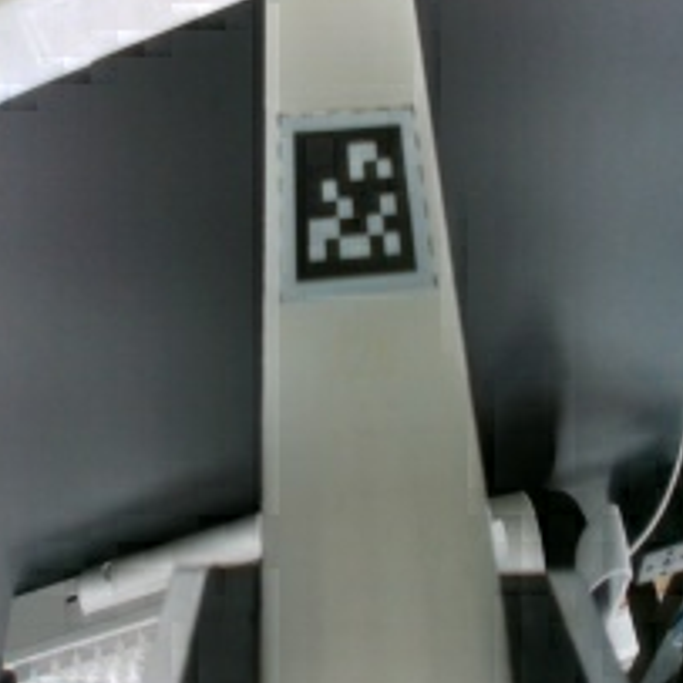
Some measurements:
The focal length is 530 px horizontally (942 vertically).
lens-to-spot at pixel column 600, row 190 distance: 30.5 centimetres
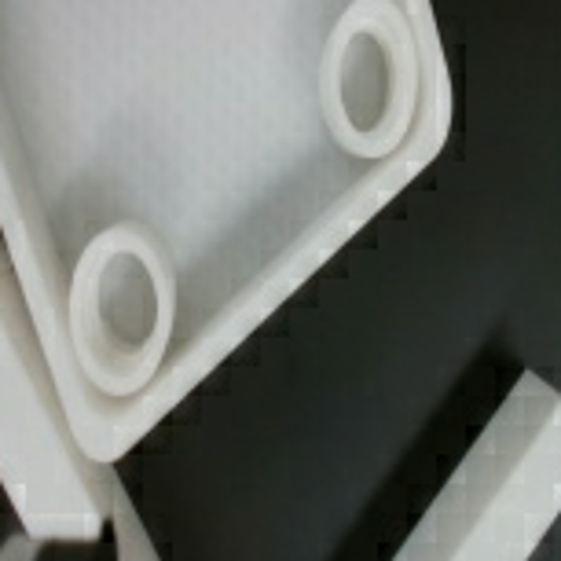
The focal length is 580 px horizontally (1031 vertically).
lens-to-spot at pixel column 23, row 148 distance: 22.2 centimetres
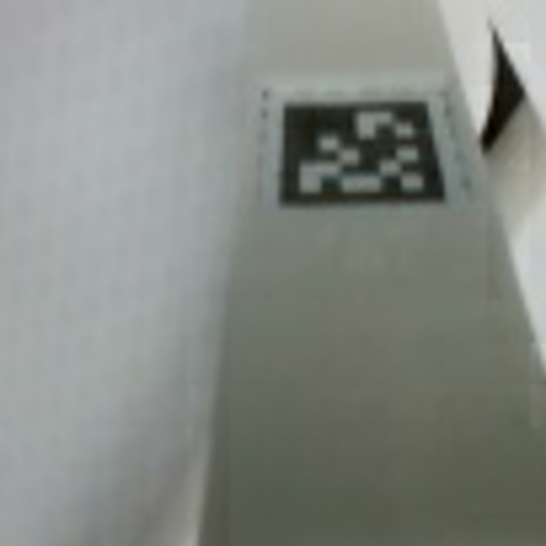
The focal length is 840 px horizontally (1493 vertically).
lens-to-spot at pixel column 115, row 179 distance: 20.7 centimetres
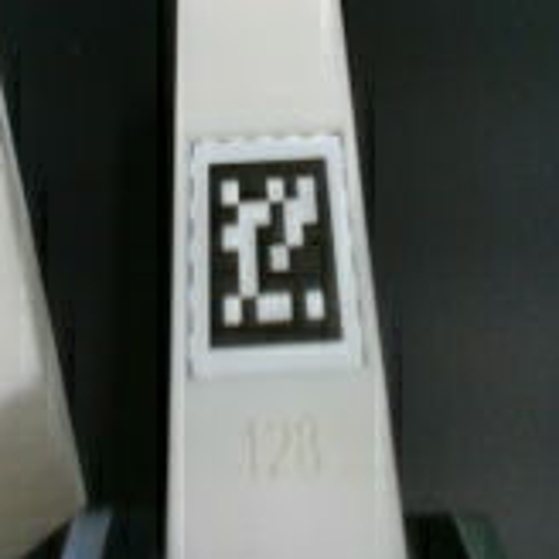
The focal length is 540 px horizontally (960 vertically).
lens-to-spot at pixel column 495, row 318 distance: 12.0 centimetres
